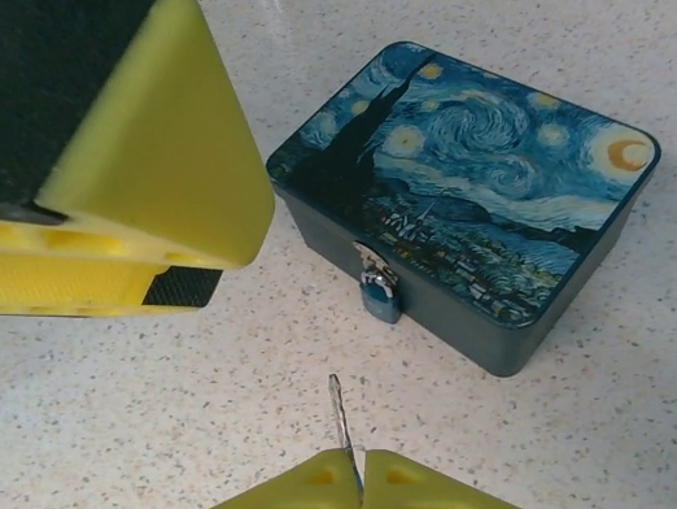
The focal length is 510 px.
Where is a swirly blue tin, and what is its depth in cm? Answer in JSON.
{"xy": [470, 221], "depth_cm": 24.5}
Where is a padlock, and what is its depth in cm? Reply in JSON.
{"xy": [379, 299], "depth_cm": 28.9}
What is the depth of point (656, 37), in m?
0.380
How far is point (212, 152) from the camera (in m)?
0.073
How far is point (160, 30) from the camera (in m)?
0.063
